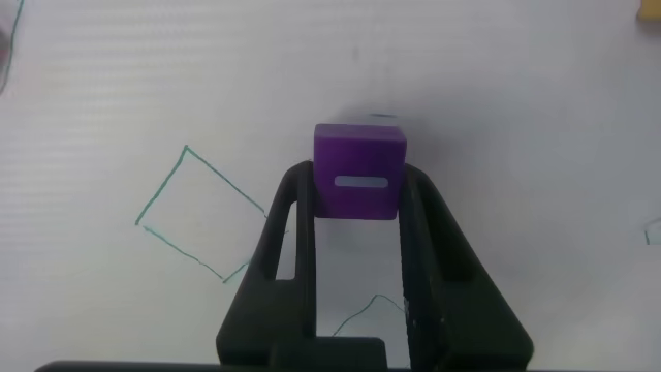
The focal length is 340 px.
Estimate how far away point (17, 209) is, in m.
0.140
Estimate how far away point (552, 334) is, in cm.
18.1
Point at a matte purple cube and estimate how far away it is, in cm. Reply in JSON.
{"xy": [358, 150], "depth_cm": 10.8}
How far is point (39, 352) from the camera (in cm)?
17.9
